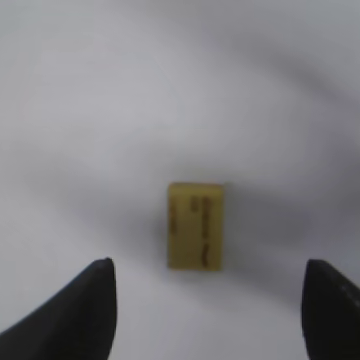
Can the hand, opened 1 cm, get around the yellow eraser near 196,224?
Nope

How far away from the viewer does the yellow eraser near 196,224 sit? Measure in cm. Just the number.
14.9

